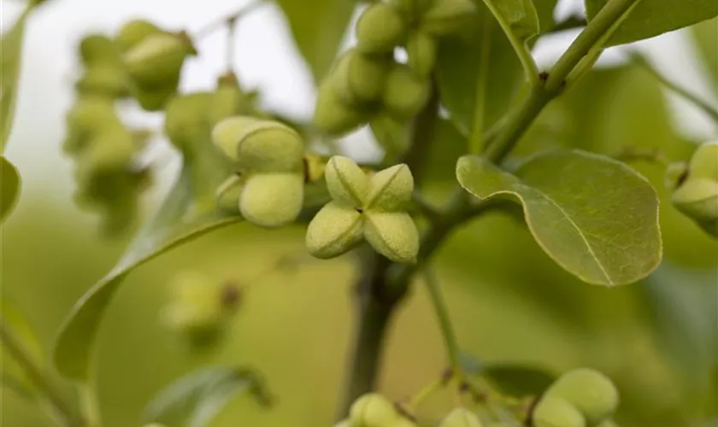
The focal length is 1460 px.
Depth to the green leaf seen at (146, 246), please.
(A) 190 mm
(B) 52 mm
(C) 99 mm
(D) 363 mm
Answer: (A) 190 mm
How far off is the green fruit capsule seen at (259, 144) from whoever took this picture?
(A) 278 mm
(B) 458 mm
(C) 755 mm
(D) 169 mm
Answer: (D) 169 mm
